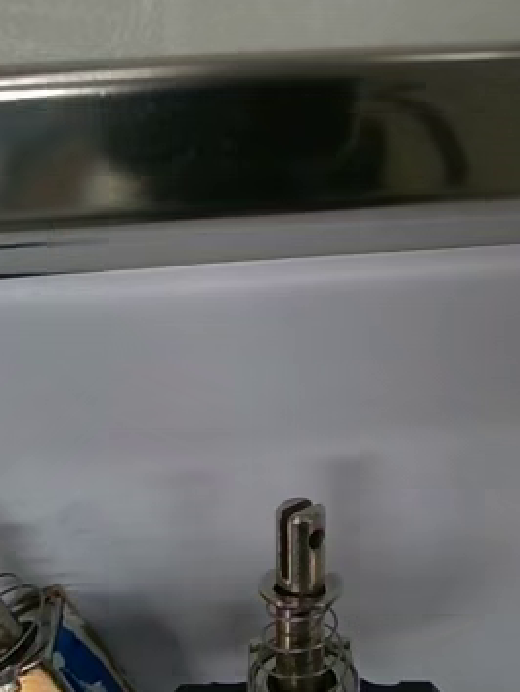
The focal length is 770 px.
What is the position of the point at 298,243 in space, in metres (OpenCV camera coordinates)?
(0.004, -0.011, 0.083)

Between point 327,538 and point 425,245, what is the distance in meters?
0.04

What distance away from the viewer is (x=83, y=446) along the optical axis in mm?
99

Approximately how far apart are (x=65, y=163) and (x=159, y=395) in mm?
43

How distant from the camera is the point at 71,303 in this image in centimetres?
9.2

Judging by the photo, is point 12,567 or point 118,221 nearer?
point 118,221

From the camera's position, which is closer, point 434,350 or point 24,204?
point 24,204

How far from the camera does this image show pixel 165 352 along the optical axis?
95mm

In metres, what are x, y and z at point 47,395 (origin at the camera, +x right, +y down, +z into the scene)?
(-0.026, 0.006, 0.096)

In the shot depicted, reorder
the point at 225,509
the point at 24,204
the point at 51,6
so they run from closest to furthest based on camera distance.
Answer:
the point at 24,204
the point at 51,6
the point at 225,509

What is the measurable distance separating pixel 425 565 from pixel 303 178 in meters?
0.07

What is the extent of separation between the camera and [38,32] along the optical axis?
0.08 m

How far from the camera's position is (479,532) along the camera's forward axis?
0.11 meters

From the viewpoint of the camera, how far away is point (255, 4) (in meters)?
0.08

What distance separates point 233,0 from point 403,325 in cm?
4.2

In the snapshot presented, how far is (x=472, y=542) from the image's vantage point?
107 mm

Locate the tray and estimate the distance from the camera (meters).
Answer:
[329,139], 0.059 meters

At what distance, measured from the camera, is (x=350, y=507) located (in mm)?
104
